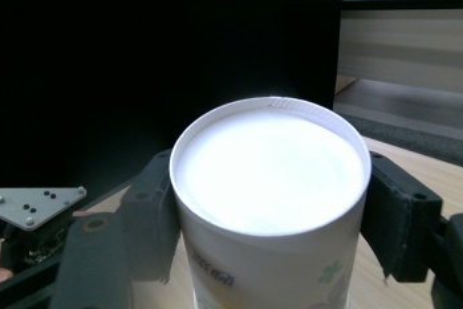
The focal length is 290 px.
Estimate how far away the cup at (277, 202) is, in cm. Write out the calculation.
Physical size ≈ 4.7 cm
Endpoints: (177, 202), (364, 202)
Size in the image = 364 - 177 = 187 px
Depth = focal length · physical size / size in the image = 290 · 4.7 / 187 = 7.3 cm
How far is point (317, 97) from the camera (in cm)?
143.2
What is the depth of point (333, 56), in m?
1.398
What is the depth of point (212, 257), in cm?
7.3
